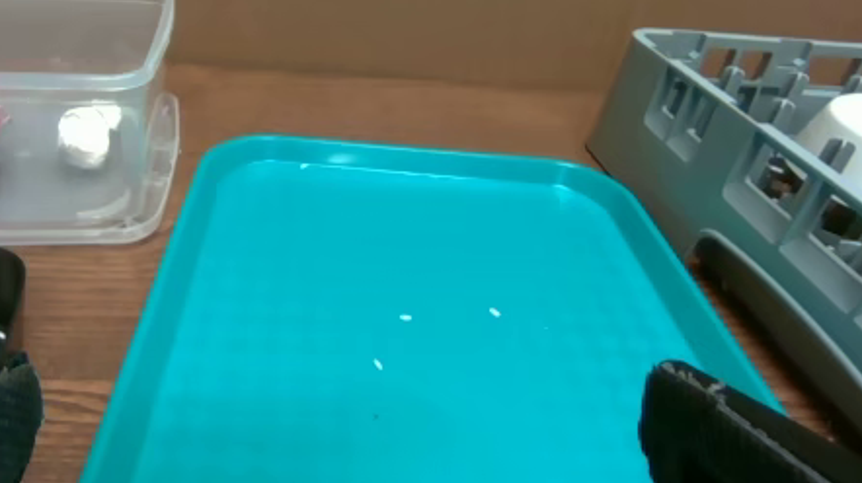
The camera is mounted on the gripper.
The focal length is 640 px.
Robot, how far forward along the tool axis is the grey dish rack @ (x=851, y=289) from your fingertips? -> 17 centimeters
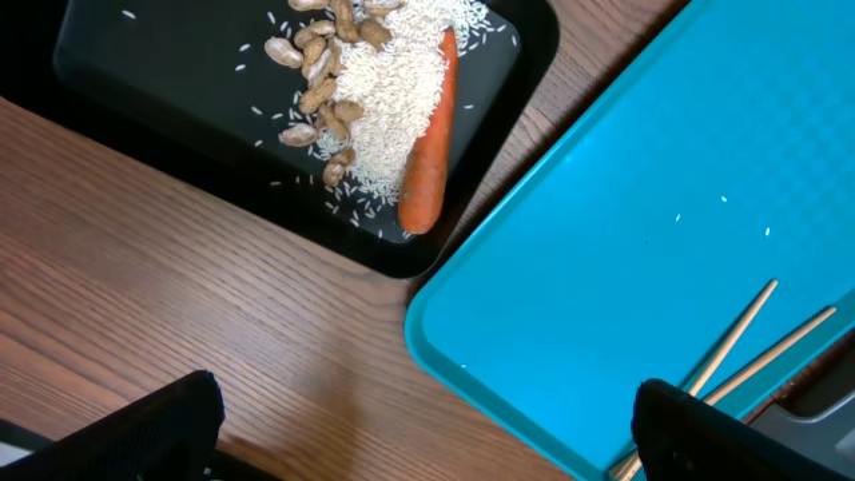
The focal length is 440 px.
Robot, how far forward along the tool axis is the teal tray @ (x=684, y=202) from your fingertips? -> 23 centimeters
